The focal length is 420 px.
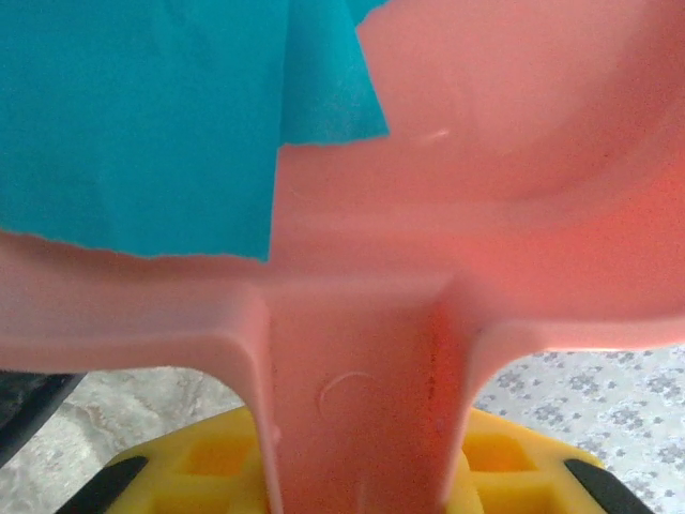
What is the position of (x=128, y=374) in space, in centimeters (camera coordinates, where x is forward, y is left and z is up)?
(43.6, 22.9, -12.2)

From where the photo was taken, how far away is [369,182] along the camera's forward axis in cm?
7.4

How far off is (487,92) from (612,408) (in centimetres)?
87.0

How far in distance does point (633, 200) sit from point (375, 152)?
0.044 metres

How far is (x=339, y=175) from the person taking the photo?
2.88 inches

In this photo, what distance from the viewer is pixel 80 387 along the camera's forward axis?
37.9 centimetres

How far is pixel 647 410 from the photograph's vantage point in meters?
0.734

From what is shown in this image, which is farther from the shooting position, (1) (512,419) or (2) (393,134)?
(1) (512,419)

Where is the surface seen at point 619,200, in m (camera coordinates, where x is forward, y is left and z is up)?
(0.070, -0.046, 0.010)

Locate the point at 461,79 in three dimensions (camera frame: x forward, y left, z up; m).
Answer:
(0.070, -0.019, 0.030)

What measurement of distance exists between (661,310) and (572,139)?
34mm

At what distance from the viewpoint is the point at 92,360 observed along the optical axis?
4.6 cm

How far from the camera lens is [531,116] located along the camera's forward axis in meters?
0.072

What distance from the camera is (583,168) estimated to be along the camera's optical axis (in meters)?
0.074

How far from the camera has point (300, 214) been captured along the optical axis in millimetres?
73

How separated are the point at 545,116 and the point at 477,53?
0.016 m

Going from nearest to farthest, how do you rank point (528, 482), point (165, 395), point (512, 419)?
1. point (528, 482)
2. point (165, 395)
3. point (512, 419)

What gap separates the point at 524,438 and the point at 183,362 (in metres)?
0.057

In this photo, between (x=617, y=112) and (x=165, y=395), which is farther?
(x=165, y=395)

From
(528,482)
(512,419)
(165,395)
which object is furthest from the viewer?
(512,419)

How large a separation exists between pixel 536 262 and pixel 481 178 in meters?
0.019

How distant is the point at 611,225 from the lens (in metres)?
0.068

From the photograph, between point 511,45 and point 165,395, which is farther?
point 165,395
